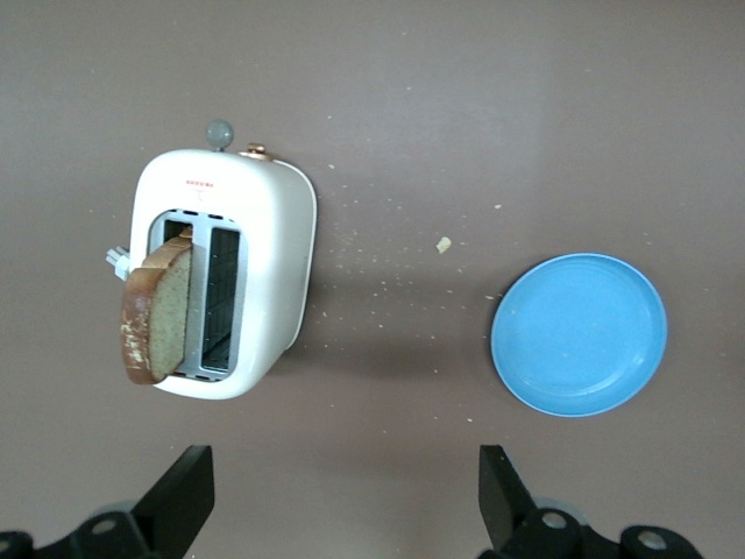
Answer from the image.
- Horizontal position check: is the toaster right or left of the blue plate at (580, 325) in the image?
- left
- Is the top bread slice to the left of the fingers?
- yep
- Against the blue plate at (580, 325), is the top bread slice nearer to or farther from the camera? Reply closer or farther.
- closer
- To drag the toaster across to the top bread slice, does it go up or down in the image?
- down
- quick one: in the image, would the blue plate at (580, 325) go down or up to get to the toaster?
- up
